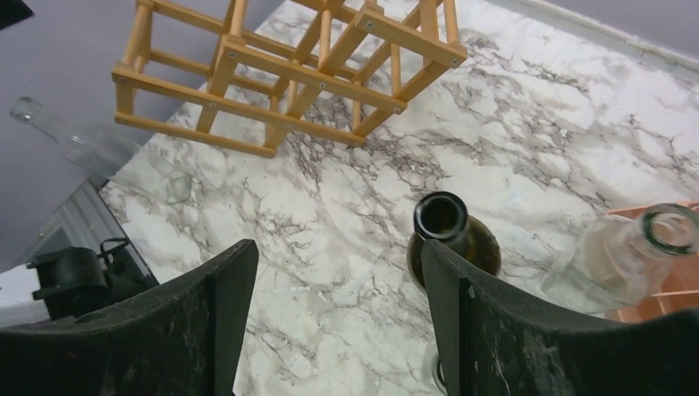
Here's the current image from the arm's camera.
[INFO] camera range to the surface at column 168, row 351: 0.078 m.
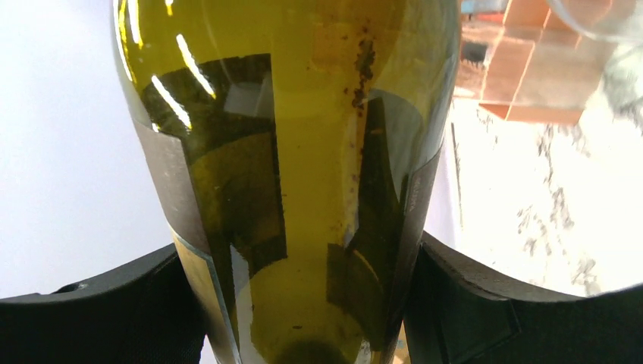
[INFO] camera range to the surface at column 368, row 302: 0.080 m.
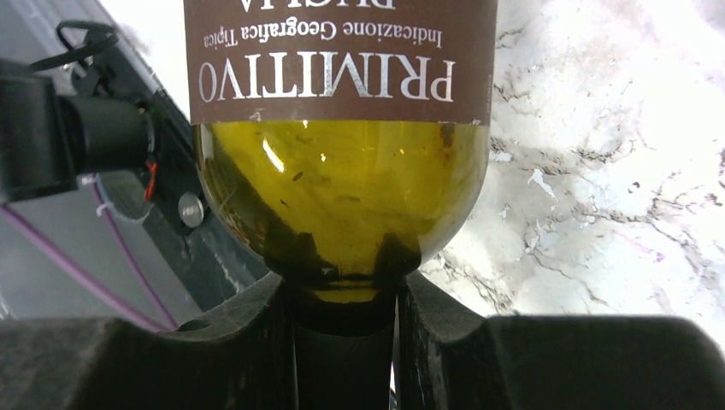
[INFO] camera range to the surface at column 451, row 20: 0.080 m.
